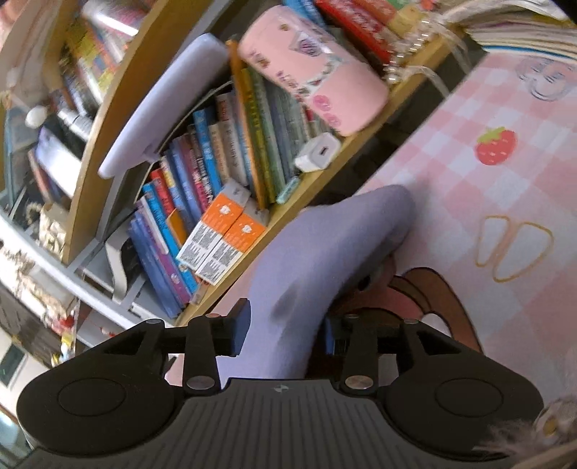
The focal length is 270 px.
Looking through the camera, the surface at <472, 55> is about 19 centimeters away.
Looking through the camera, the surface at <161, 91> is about 23 centimeters away.
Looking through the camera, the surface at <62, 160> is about 34 centimeters away.
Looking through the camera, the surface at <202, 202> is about 41 centimeters away.
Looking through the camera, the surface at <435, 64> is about 22 centimeters away.
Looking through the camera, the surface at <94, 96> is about 32 centimeters away.
